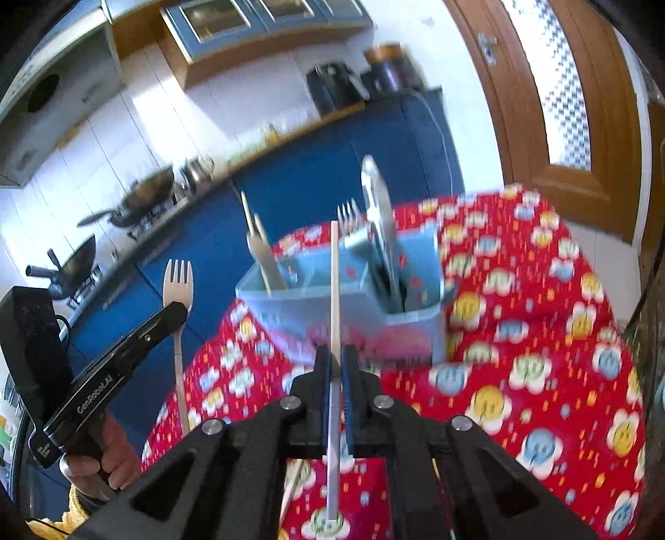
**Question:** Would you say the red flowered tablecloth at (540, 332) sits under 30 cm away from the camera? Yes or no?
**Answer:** yes

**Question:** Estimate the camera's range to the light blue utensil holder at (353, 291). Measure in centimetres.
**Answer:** 17.9 cm

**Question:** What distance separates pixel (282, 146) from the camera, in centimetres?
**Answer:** 72.5 cm

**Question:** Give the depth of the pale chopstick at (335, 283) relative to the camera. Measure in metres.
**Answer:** 0.148 m

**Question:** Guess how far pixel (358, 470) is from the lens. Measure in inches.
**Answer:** 6.7 in

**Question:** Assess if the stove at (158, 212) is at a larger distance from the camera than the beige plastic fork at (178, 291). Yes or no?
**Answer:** yes

